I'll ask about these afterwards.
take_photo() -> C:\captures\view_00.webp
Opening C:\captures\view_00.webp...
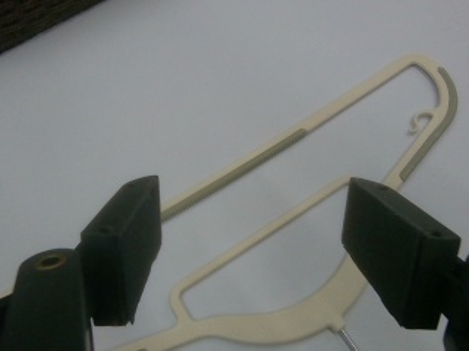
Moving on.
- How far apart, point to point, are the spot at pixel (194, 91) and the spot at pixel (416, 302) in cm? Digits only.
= 25.1
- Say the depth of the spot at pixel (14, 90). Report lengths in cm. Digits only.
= 30.3
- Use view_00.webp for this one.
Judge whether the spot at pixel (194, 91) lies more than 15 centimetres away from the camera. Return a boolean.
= true
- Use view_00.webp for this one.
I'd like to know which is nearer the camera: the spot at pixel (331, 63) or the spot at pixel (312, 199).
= spot at pixel (312, 199)
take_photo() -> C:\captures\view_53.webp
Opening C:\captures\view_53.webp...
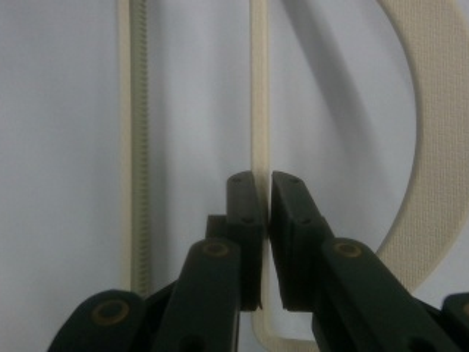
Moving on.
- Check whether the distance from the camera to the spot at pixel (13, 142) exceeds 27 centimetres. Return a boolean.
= false
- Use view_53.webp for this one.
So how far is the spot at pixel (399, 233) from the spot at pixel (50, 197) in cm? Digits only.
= 13.8
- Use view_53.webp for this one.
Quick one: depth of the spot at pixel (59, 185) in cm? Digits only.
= 14.0
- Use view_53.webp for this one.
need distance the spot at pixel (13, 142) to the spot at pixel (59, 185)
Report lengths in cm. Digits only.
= 2.7
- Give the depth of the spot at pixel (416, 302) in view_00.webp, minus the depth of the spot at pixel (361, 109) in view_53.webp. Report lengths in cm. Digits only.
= -7.3
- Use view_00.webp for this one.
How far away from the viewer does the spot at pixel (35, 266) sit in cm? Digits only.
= 6.3
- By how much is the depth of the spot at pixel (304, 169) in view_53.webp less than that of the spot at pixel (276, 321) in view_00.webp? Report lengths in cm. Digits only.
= 4.7
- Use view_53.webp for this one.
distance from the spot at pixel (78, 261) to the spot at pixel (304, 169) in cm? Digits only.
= 11.0
